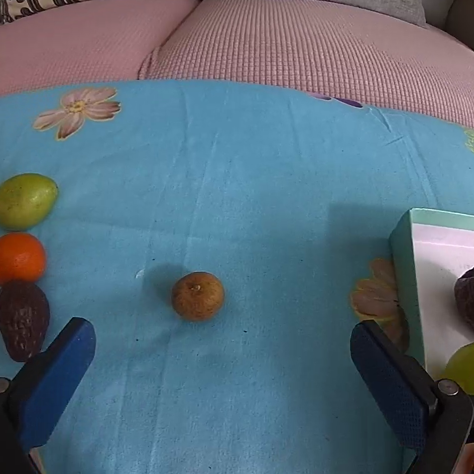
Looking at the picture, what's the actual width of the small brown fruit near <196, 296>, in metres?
0.026 m
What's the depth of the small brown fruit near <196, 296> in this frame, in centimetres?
14.4 cm
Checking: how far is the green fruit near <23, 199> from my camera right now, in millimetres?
173 mm
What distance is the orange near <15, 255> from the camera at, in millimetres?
149 mm
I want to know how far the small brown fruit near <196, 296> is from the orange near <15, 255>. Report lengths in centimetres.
10.8 cm
